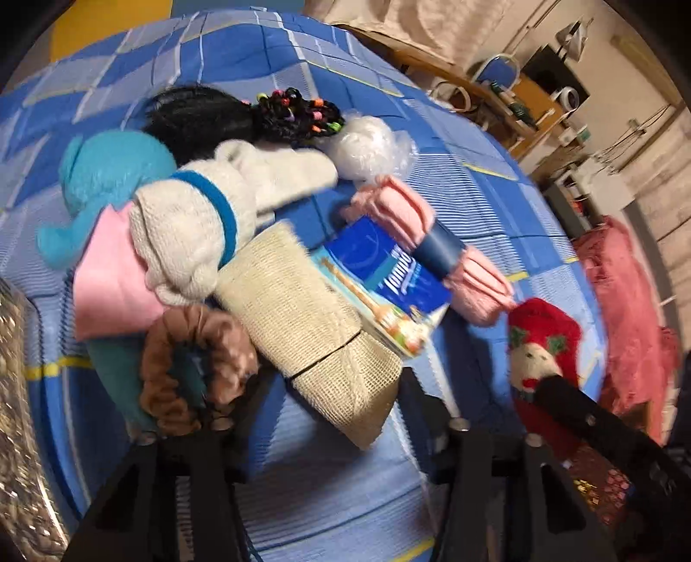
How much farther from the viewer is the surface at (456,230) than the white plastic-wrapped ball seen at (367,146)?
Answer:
4cm.
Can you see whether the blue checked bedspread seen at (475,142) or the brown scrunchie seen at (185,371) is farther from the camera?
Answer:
The blue checked bedspread.
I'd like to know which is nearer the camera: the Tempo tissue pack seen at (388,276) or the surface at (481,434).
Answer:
The surface at (481,434).
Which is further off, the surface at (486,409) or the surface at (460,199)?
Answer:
The surface at (460,199).
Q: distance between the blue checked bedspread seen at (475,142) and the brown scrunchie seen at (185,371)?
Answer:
48cm.
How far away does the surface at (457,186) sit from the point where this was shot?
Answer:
24cm.
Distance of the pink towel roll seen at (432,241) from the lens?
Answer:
15cm.
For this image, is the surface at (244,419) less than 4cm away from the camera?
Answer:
No.
